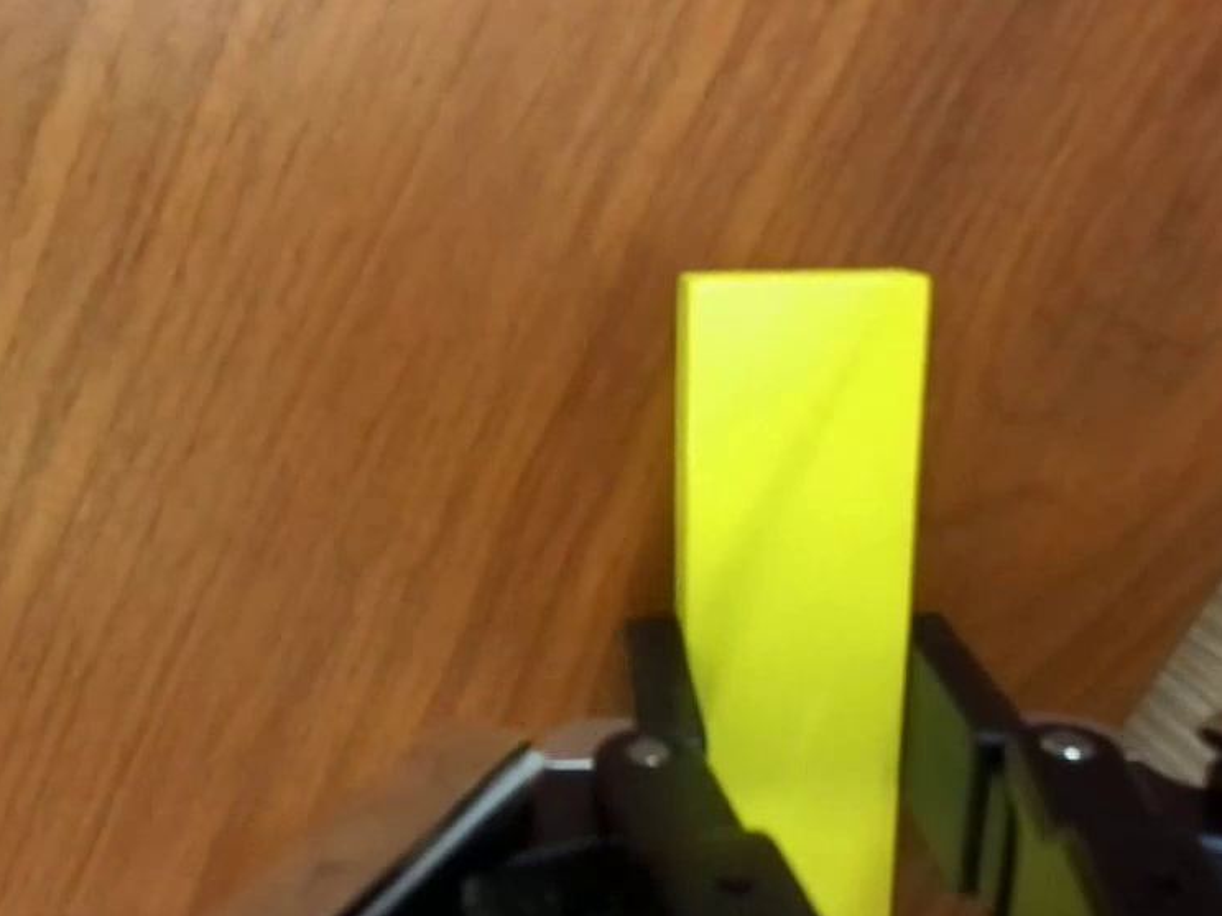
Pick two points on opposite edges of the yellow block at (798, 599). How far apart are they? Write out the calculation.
True size ≈ 3.0 cm
Opposite edges: (678, 597), (909, 602)
Apparent size = √((909 - 678)² + (602 - 597)²) = 231 px
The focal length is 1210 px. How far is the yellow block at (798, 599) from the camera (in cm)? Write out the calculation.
Depth = focal length × true size / apparent size = 1210 × 3.0 / 231 = 15.7 cm
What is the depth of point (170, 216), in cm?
15.7
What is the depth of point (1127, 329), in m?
0.165
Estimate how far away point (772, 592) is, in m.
0.157
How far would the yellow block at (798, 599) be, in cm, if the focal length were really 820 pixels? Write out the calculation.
Depth = focal length × true size / apparent size = 820 × 3.0 / 231 = 10.6 cm
